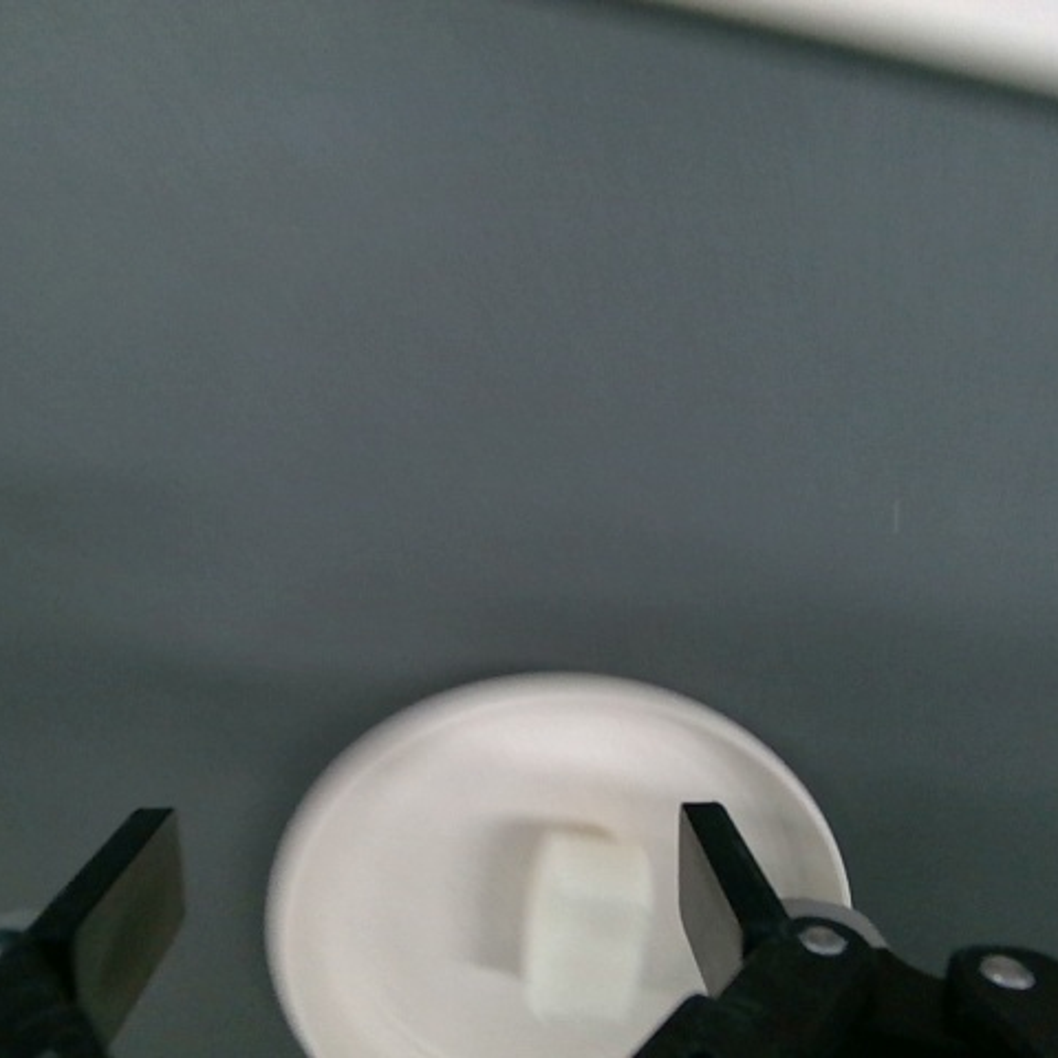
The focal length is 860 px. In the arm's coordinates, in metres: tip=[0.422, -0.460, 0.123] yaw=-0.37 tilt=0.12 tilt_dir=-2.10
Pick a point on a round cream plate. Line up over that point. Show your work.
Round cream plate: at (417, 880)
Where the gripper would land: (465, 636)
Offset right in the picture ≈ -0.019 m
Offset up in the picture ≈ -0.088 m
Picture right, in the arm's axes = (cos(yaw), sin(yaw)) = (cos(-0.37), sin(-0.37)) = (0.932, -0.362)
Picture up, in the arm's axes = (-sin(yaw), cos(yaw)) = (0.362, 0.932)
Move = offset right × picture right + offset up × picture up = -0.019 × (0.932, -0.362) + (-0.088) × (0.362, 0.932) = (-0.050, -0.075) m
Goal = tip + move = (0.422, -0.460) + (-0.050, -0.075) = (0.372, -0.535) m
Length of the move = √((-0.050)² + (-0.075)²) = 0.090 m
Lined up already (within 0.02 m)? 0.090 ≥ 0.02, so no
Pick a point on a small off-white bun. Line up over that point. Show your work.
Small off-white bun: at (585, 929)
Where the gripper would land: (465, 636)
Offset right in the picture ≈ 0.041 m
Offset up in the picture ≈ -0.105 m
Picture right, in the arm's axes = (cos(yaw), sin(yaw)) = (cos(-0.37), sin(-0.37)) = (0.932, -0.362)
Picture up, in the arm's axes = (-sin(yaw), cos(yaw)) = (0.362, 0.932)
Move = offset right × picture right + offset up × picture up = 0.041 × (0.932, -0.362) + (-0.105) × (0.362, 0.932) = (0.000, -0.113) m
Goal = tip + move = (0.422, -0.460) + (0.000, -0.113) = (0.422, -0.573) m
Length of the move = √(0.000² + (-0.113)²) = 0.113 m
Lined up already (within 0.02 m)? 0.113 ≥ 0.02, so no
